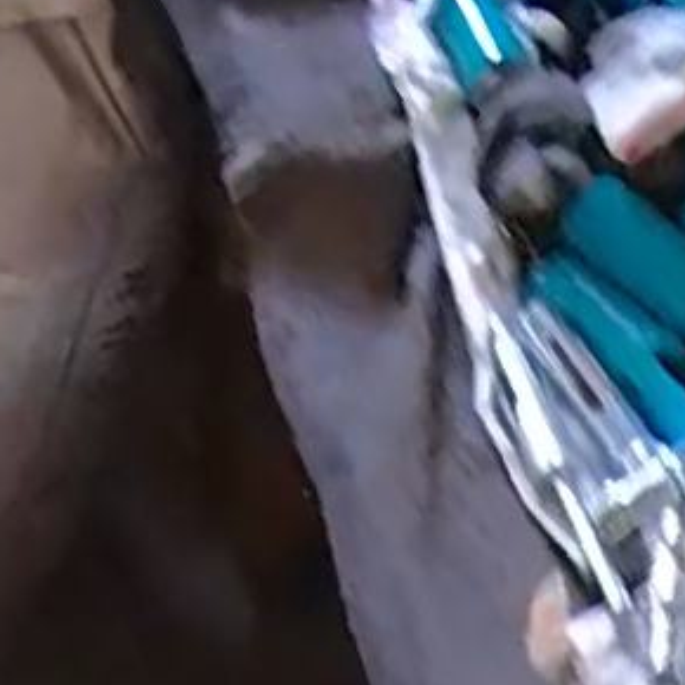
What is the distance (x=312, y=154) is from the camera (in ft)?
1.907

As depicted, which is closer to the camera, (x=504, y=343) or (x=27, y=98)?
(x=504, y=343)

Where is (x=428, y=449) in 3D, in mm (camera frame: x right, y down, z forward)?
(31, 39, 503)

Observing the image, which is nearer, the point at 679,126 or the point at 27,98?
the point at 679,126

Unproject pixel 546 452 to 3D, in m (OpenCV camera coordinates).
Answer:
(0.071, 0.038, 0.485)

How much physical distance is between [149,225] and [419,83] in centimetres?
25.7

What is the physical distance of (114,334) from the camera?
84.1 centimetres

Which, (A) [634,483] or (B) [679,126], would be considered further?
(B) [679,126]

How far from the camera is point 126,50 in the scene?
74.2 cm

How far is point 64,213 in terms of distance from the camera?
0.771 metres

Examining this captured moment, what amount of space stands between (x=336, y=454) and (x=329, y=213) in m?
0.121

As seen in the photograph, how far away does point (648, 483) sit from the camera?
1.507ft

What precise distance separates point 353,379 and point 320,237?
8.2 centimetres

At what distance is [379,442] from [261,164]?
0.488 ft

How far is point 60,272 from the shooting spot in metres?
0.795

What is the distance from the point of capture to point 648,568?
439 millimetres

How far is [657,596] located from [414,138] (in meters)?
0.229

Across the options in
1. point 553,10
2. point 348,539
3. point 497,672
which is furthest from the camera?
point 553,10

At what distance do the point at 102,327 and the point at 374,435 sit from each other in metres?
0.358

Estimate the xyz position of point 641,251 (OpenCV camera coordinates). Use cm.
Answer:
(10.8, -3.3, 50.8)

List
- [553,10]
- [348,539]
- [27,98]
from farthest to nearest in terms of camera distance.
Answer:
[27,98] > [553,10] > [348,539]

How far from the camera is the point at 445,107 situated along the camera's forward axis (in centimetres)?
59.4

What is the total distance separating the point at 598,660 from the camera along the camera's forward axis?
1.414 ft
